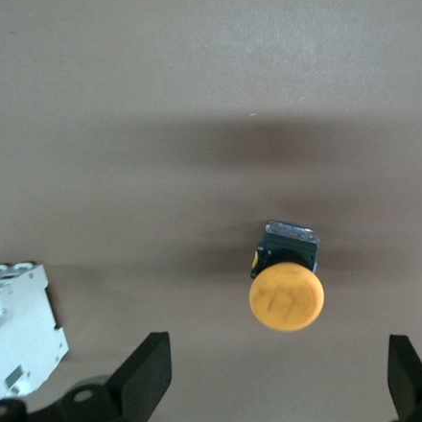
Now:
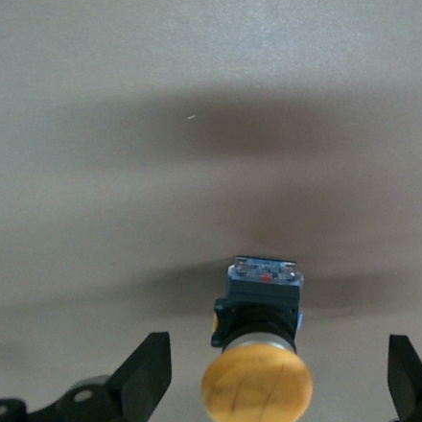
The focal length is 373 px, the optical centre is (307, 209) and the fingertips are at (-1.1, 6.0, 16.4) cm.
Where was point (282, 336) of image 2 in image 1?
[305, 267]
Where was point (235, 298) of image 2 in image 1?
[271, 244]
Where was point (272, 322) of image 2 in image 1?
[297, 260]
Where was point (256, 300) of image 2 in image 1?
[286, 247]
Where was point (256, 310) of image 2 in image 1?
[285, 253]
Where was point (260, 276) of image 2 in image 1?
[288, 234]
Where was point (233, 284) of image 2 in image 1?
[269, 235]
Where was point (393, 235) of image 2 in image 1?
[387, 221]
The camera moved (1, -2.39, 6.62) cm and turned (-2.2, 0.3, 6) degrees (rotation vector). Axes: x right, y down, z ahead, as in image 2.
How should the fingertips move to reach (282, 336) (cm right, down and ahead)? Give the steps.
In image 1: (305, 267)
Lens distortion: small
With the camera's turn undone = (305, 267) rotated by (2.2, -0.3, -6) degrees = (308, 252)
Disparity in y = 252 - 336 = -84 px
Pixels from centre = 252 - 209 = 43 px
Depth = (focal length × move down - pixels from centre × move ahead) / disparity = (373 × (-2.39) - 43 × 6.62) / (-84) = (-891.47 - 284.66) / (-84) = -1176.13 / (-84) = 14.0 cm
Right of the camera = (x - centre x) × depth / focal length = (282 - 307) × 14.0 / 373 = -0.9 cm
Down from the camera = (y - centre y) × depth / focal length = (336 - 209) × 14.0 / 373 = 4.8 cm
From the fingertips = (right, down, depth) - fingertips = (-0.9, 4.8, 14.0) - (-1.1, 6.0, 16.4) = (0.2, -1.2, -2.4) cm
Is that point where the fingertips would close? maybe
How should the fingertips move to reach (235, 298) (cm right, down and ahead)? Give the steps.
In image 1: (271, 244)
Lens distortion: small
With the camera's turn undone = (271, 244) rotated by (2.2, -0.3, -6) degrees = (272, 233)
Disparity in y = 233 - 298 = -65 px
Pixels from centre = 233 - 209 = 24 px
Depth = (focal length × move down - pixels from centre × move ahead) / disparity = (373 × (-2.39) - 24 × 6.62) / (-65) = (-891.47 - 158.88) / (-65) = -1050.35 / (-65) = 16.2 cm
Right of the camera = (x - centre x) × depth / focal length = (235 - 307) × 16.2 / 373 = -3.1 cm
Down from the camera = (y - centre y) × depth / focal length = (298 - 209) × 16.2 / 373 = 3.9 cm
From the fingertips = (right, down, depth) - fingertips = (-3.1, 3.9, 16.2) - (-1.1, 6.0, 16.4) = (-2.0, -2.1, -0.2) cm
Is that point where the fingertips would close? no
